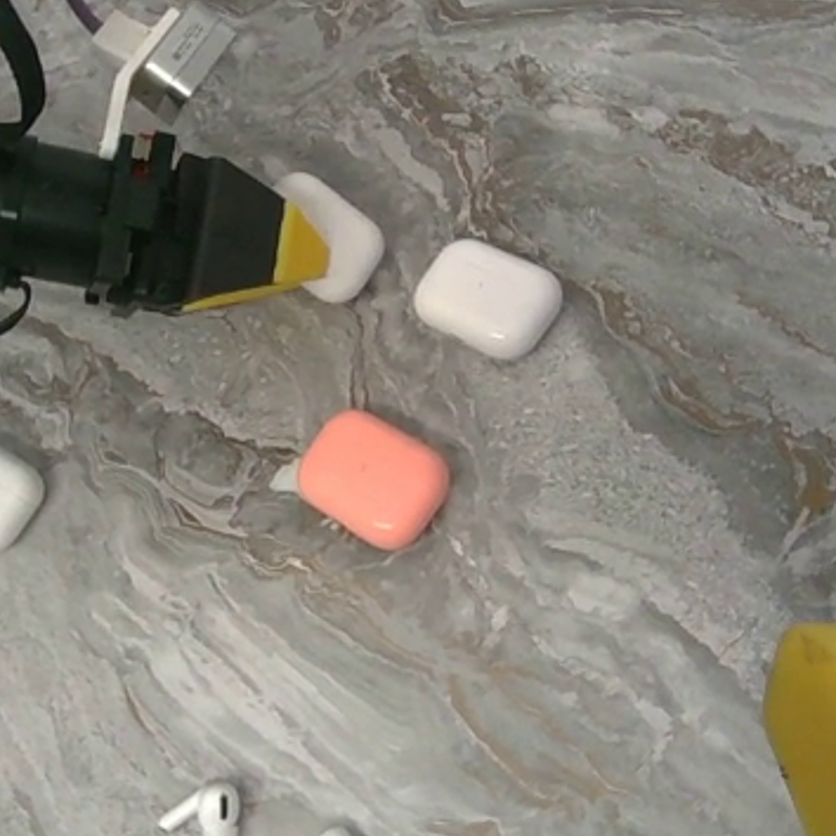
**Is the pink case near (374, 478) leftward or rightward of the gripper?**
right

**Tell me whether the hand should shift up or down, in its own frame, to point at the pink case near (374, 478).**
down

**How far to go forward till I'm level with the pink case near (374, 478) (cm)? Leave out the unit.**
23.1

